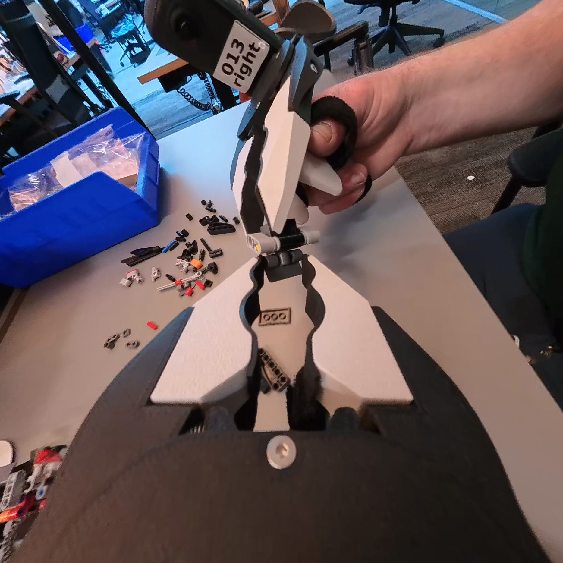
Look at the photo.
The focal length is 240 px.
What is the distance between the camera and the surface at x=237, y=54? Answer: 7.2 in
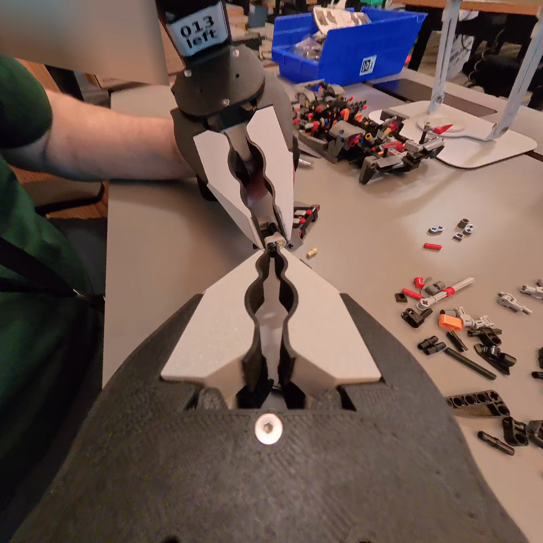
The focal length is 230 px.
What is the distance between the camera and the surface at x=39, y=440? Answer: 8.0 in
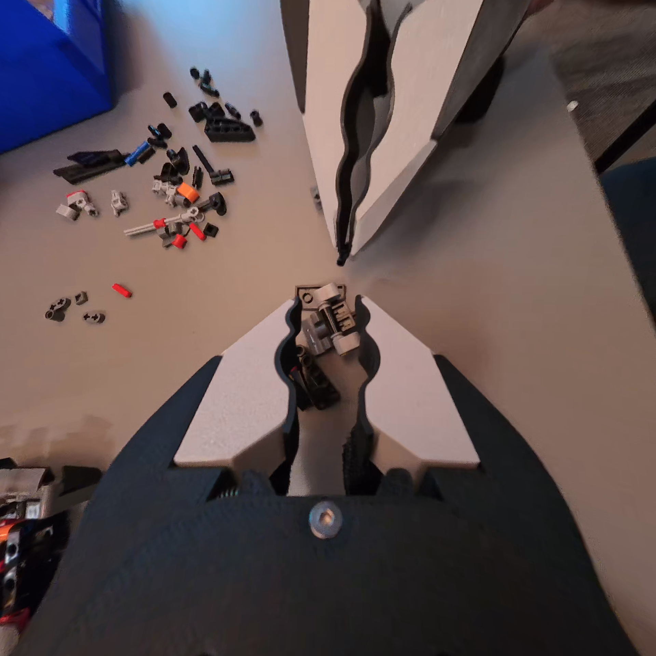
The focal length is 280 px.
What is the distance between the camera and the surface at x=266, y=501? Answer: 2.0 in
